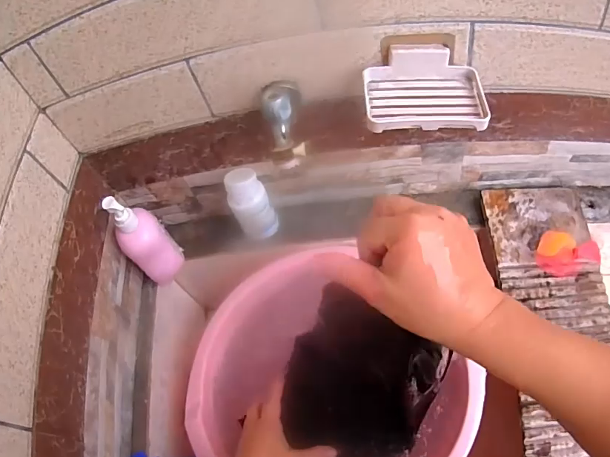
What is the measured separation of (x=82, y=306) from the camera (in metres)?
0.536

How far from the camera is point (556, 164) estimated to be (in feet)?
2.016

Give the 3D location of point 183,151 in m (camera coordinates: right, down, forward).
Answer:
(-0.164, -0.109, 0.604)

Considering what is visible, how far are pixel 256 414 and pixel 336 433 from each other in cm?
12.4

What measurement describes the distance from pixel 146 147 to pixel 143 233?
119 millimetres

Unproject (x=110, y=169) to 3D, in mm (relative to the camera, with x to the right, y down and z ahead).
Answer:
(-277, -95, 615)

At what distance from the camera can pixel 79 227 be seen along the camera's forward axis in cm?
56.1

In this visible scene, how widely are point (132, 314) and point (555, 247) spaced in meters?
0.629

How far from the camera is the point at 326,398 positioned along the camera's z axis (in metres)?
0.557

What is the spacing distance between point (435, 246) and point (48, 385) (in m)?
0.436

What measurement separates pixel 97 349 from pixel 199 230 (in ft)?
0.895

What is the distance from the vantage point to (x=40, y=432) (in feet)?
1.318

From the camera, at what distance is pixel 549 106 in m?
0.514

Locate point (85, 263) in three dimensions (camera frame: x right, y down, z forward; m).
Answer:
(-0.293, 0.034, 0.561)

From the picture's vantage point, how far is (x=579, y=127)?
541 millimetres

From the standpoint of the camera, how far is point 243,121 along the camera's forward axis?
0.561 m

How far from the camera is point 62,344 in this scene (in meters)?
0.483
